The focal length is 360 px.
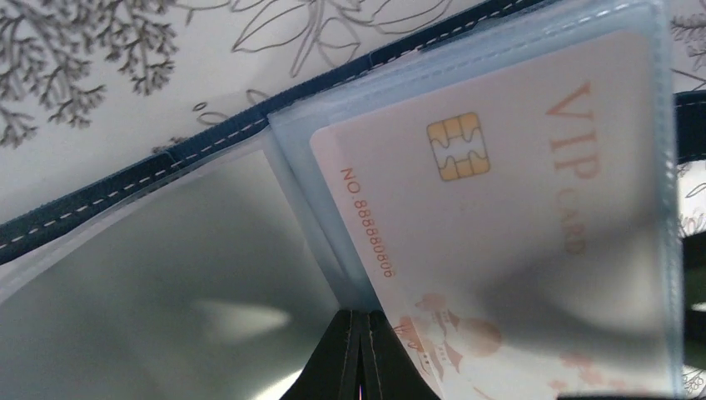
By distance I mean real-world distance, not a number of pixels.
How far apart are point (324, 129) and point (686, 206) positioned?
0.426 feet

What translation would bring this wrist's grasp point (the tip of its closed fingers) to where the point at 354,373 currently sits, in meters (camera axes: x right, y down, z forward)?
(-0.002, -0.002, -0.029)

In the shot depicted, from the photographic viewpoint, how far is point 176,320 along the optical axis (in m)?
0.08

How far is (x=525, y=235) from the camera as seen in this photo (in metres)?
0.08

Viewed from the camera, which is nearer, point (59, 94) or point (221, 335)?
point (59, 94)

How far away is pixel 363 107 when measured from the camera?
0.07 metres

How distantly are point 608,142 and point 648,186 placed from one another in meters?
0.01

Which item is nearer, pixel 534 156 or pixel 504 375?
pixel 534 156

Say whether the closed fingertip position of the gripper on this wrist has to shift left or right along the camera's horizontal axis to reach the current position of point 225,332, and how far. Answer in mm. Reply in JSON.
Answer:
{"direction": "left", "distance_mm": 33}

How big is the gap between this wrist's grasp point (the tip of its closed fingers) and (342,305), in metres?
0.01

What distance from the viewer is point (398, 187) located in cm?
7.2

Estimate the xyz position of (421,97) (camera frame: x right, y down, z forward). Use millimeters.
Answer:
(13, -19, 68)

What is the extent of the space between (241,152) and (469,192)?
0.157 feet

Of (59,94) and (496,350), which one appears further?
(496,350)

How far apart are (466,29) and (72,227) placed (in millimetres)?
95

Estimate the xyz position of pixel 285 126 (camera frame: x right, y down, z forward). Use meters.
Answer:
(-0.014, -0.015, 0.072)

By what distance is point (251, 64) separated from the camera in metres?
0.07

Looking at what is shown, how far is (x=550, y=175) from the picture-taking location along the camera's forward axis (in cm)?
7.1

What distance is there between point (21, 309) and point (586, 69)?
4.76 inches

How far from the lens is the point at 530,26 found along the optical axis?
0.07 meters

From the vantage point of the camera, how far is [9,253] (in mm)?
71

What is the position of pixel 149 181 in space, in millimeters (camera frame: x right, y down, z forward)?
(-42, -4, 74)

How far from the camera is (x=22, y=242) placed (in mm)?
71

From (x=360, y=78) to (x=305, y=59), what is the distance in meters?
0.01
